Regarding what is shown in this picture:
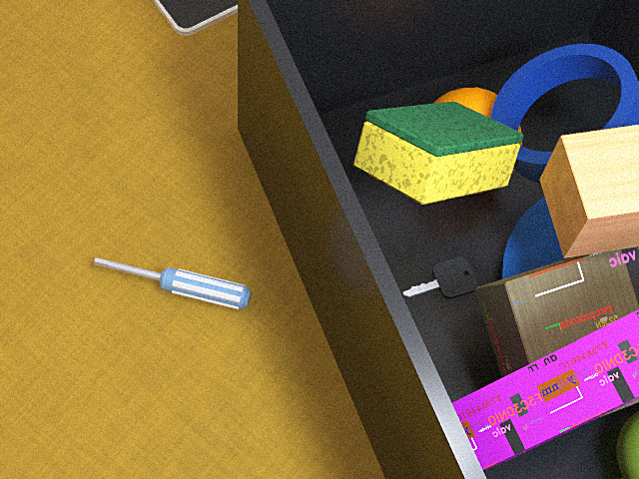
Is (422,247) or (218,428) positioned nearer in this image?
(218,428)

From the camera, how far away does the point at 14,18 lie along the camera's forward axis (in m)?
0.805

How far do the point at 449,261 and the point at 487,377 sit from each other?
3.37 inches

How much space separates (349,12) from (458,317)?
0.713 feet

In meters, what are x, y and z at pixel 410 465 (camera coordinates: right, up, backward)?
(0.052, -0.128, -0.594)

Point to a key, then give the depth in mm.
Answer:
(448, 279), 726 mm

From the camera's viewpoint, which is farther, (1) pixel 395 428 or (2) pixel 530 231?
(2) pixel 530 231

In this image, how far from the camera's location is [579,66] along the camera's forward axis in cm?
68.7

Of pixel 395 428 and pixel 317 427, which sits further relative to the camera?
pixel 317 427

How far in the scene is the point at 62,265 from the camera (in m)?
0.718

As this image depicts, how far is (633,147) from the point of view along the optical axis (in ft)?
1.949

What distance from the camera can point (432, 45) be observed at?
2.486 feet

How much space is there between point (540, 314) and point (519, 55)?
0.910 ft

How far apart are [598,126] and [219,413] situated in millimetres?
358

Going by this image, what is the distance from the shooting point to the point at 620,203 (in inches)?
22.78

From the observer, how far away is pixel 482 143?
61.8 centimetres

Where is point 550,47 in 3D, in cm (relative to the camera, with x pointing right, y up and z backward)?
(18.1, 15.1, -82.4)

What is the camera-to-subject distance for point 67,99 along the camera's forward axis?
776 mm
